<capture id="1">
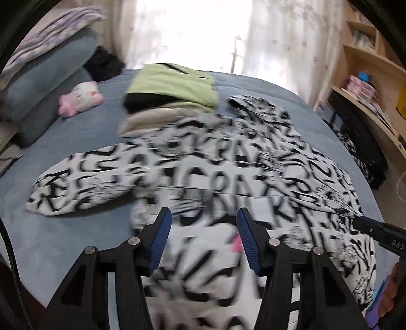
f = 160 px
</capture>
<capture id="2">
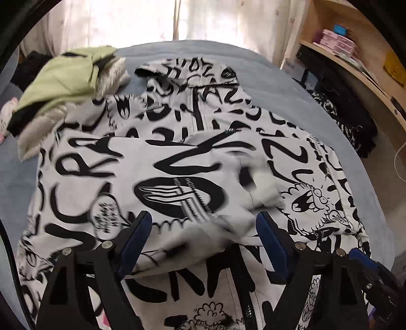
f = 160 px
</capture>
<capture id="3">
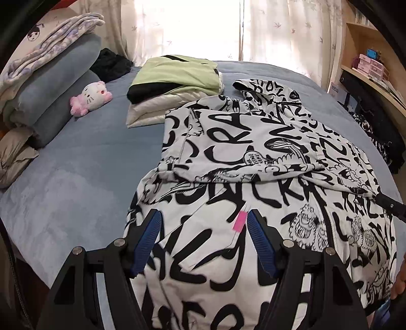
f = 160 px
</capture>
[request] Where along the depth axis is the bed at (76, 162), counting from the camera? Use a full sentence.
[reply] The estimated depth of the bed at (76, 162) from the camera is 34.4 cm.
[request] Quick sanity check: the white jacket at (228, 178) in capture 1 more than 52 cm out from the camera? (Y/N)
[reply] N
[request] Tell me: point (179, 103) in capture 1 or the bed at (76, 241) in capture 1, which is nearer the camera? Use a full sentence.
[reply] Between point (179, 103) in capture 1 and the bed at (76, 241) in capture 1, the one closer to the camera is the bed at (76, 241) in capture 1.
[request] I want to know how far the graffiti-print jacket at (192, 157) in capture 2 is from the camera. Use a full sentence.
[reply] The estimated depth of the graffiti-print jacket at (192, 157) in capture 2 from the camera is 21.3 cm.
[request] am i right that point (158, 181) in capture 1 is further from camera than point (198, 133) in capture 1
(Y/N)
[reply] N
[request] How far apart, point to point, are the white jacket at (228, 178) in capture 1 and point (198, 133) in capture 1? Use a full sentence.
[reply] The direct distance between the white jacket at (228, 178) in capture 1 and point (198, 133) in capture 1 works out to 14.9 cm.
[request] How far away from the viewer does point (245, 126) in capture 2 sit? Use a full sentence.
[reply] The estimated depth of point (245, 126) in capture 2 from the camera is 30.1 cm.
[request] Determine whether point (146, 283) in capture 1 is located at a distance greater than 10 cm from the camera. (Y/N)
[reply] Y
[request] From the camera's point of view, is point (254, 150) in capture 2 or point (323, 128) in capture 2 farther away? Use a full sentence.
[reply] Checking point (323, 128) in capture 2 against point (254, 150) in capture 2, the farther from the camera turns out to be point (323, 128) in capture 2.
